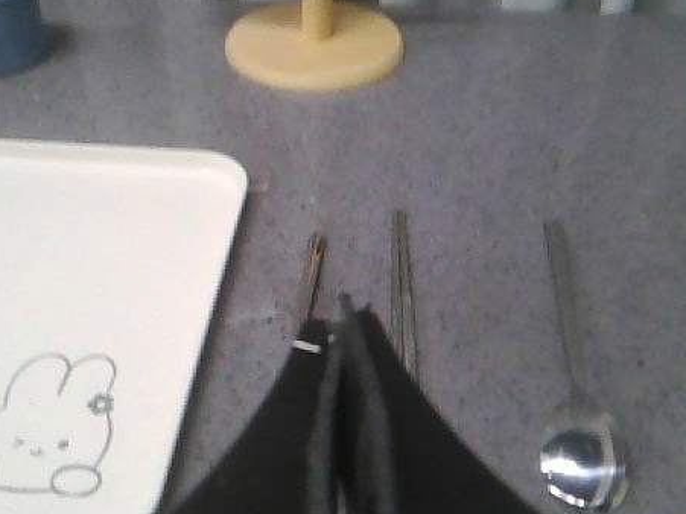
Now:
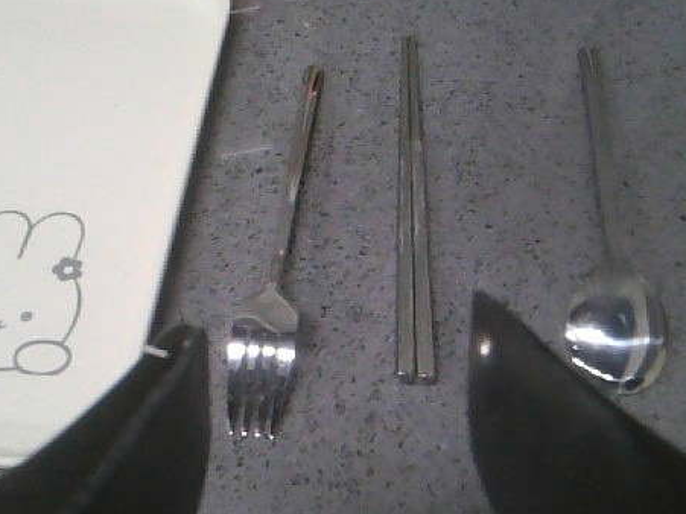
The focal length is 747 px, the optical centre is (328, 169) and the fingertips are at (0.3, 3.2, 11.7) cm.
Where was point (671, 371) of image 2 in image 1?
[635, 496]
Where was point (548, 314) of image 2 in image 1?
[525, 445]
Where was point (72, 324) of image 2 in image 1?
[103, 451]
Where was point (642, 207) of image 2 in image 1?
[604, 353]
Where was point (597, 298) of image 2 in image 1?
[567, 432]
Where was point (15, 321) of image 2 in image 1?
[53, 448]
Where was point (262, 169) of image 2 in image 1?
[272, 319]
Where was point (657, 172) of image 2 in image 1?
[616, 324]
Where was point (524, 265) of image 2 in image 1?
[502, 402]
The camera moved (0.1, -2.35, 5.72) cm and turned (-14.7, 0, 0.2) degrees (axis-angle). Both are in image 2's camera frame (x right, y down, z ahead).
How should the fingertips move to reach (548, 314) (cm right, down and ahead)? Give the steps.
Match in image 1: (525, 445)
Lens distortion: small
With the camera's turn undone = (525, 445) rotated by (14.7, 0, -0.2) degrees = (514, 241)
Parallax in y = 241 - 314 = -73 px
Pixels from centre = 241 - 169 = 72 px
Depth = (focal length * move down - pixels from centre * move ahead) / parallax = (747 * (-2.35) - 72 * 5.72) / (-73) = (-1755.45 - 411.84) / (-73) = -2167.29 / (-73) = 29.7 cm
Right of the camera = (x - centre x) * depth / focal length = (548 - 328) * 29.7 / 747 = 8.7 cm
Down from the camera = (y - centre y) * depth / focal length = (314 - 169) * 29.7 / 747 = 5.8 cm
From the fingertips = (right, down, depth) - fingertips = (8.7, 5.8, 29.7) - (0.3, 3.2, 11.7) = (8.4, 2.6, 18.0) cm
Is that point where the fingertips would close? no
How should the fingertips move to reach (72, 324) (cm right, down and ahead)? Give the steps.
Match in image 1: (103, 451)
Lens distortion: small
With the camera's turn undone = (103, 451) rotated by (14.7, 0, -0.2) degrees = (117, 248)
Parallax in y = 248 - 324 = -76 px
Pixels from centre = 248 - 169 = 79 px
Depth = (focal length * move down - pixels from centre * move ahead) / parallax = (747 * (-2.35) - 79 * 5.72) / (-76) = (-1755.45 - 451.88) / (-76) = -2207.33 / (-76) = 29.0 cm
Right of the camera = (x - centre x) * depth / focal length = (72 - 328) * 29.0 / 747 = -9.9 cm
Down from the camera = (y - centre y) * depth / focal length = (324 - 169) * 29.0 / 747 = 6.0 cm
From the fingertips = (right, down, depth) - fingertips = (-9.9, 6.0, 29.0) - (0.3, 3.2, 11.7) = (-10.2, 2.8, 17.3) cm
Is that point where the fingertips would close? no
